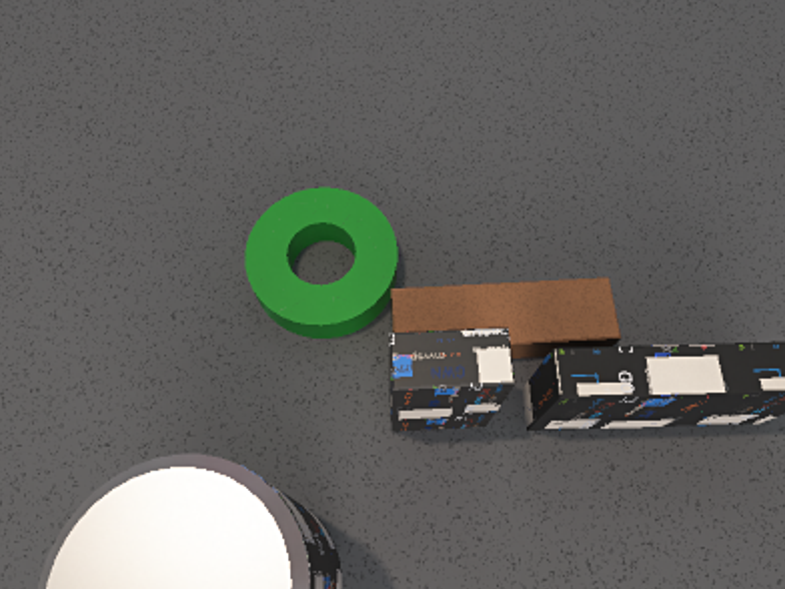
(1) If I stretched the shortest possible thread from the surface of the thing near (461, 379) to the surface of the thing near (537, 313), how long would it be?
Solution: 1.0 cm.
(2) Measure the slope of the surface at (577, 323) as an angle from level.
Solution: 0 deg.
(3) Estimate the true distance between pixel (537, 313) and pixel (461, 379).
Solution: 7.9 cm.
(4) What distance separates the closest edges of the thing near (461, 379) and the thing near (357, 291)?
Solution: 3.1 cm.
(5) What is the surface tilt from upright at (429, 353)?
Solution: 90 deg.
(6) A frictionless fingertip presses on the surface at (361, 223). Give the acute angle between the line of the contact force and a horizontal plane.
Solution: 90 deg.
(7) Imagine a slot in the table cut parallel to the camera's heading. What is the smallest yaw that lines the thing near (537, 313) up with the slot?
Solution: 86 deg.
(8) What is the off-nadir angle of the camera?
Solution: 22 deg.
